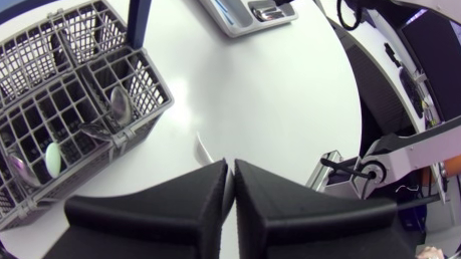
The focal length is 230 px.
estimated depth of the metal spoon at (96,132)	14.8 centimeters.
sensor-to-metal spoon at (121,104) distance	15.2 centimeters.
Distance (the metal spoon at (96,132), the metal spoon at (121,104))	2.9 centimeters.
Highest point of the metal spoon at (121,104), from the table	14.9 centimeters.
